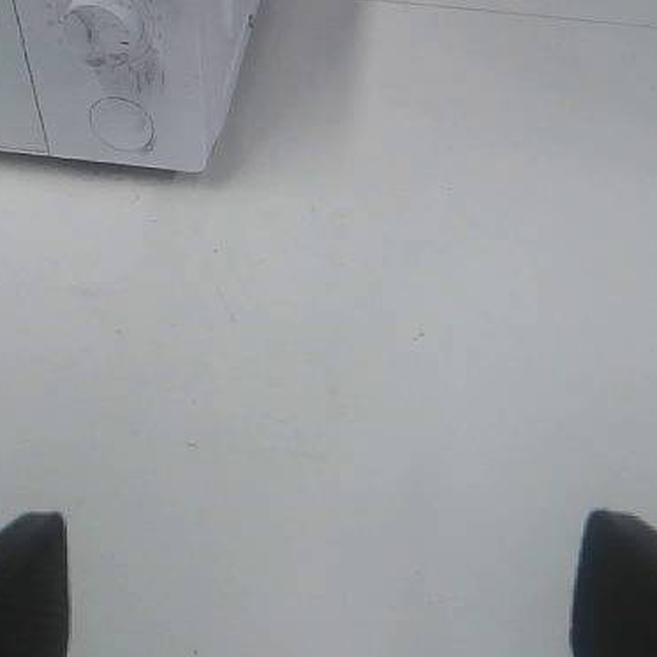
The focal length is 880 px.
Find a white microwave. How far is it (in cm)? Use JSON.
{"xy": [88, 59], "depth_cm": 44.4}
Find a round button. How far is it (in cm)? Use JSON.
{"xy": [120, 124], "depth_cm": 49.5}
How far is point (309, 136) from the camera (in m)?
0.571
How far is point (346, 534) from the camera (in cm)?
39.0
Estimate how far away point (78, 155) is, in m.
0.516
